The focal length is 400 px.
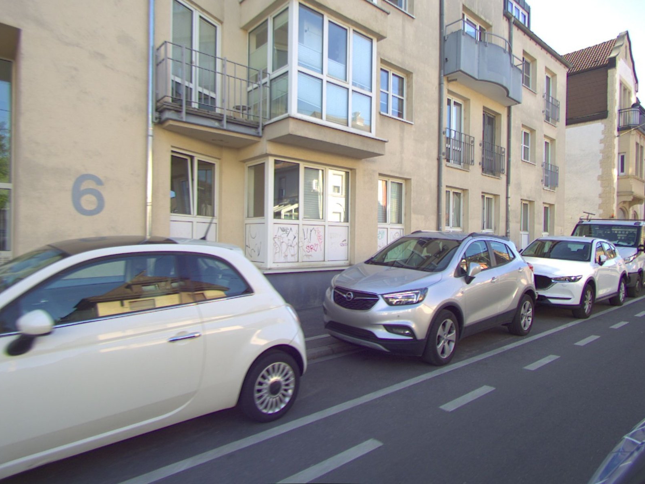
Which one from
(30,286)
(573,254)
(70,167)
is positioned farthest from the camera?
(573,254)

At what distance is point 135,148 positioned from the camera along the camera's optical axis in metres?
6.44

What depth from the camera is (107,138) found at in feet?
19.9

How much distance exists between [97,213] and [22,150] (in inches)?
48.0

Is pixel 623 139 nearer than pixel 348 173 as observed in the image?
No

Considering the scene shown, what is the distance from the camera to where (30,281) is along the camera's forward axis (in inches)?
91.9

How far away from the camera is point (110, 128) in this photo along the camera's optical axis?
611cm

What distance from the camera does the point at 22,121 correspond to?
5228 millimetres

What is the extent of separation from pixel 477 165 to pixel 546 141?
638cm

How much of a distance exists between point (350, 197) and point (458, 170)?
14.8 feet

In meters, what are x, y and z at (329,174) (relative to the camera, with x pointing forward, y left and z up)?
(8.94, -0.16, 1.45)

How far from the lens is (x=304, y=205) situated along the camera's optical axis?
840 centimetres

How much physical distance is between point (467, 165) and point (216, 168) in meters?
8.13

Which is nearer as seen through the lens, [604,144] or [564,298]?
[564,298]

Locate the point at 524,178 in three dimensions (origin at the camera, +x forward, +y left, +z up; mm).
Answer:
(15059, -7541, 2294)

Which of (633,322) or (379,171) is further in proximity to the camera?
(379,171)

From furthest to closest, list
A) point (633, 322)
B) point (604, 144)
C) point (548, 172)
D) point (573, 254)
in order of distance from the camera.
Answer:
1. point (604, 144)
2. point (548, 172)
3. point (573, 254)
4. point (633, 322)

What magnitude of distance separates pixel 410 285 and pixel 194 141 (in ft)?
16.3

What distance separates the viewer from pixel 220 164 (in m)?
8.22

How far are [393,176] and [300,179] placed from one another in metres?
3.14

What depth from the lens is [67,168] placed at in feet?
18.5

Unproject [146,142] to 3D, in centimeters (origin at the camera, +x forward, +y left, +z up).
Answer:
(658, 293, 159)

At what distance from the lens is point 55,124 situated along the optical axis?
550 centimetres
